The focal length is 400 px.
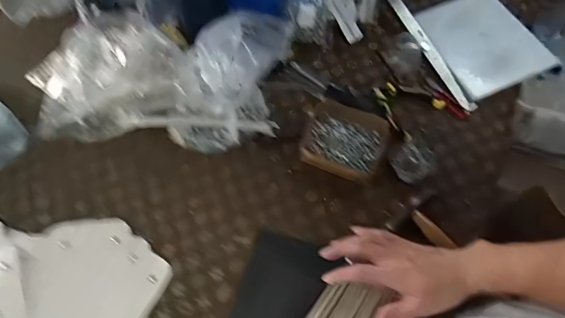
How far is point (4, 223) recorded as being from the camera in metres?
0.691

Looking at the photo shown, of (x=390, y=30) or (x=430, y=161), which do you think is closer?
(x=430, y=161)

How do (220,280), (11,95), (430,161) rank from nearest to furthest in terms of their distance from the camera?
1. (220,280)
2. (430,161)
3. (11,95)

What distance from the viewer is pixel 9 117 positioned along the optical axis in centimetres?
77.3

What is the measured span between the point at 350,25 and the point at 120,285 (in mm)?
658

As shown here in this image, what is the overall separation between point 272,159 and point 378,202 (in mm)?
206

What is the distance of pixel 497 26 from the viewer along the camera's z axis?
833 mm

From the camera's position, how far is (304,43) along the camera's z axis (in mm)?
826

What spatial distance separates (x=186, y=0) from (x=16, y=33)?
399mm

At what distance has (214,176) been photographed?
720mm

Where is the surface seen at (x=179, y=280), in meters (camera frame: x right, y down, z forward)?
(-0.168, 0.197, 0.650)

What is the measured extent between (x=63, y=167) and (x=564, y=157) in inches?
60.23

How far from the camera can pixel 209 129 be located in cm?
73.9

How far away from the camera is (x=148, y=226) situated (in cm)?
69.3

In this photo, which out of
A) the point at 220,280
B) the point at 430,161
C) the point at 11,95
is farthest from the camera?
the point at 11,95

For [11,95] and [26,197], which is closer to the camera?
[26,197]

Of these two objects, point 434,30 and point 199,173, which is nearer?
point 199,173

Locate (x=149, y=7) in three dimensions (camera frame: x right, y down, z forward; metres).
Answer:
(-0.280, -0.318, 0.837)

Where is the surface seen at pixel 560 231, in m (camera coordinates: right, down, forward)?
(0.730, 0.190, 1.047)

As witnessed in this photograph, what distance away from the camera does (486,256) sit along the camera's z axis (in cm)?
45.2

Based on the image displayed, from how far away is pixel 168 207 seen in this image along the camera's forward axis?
2.317 feet

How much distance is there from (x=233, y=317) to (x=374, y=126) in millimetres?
409
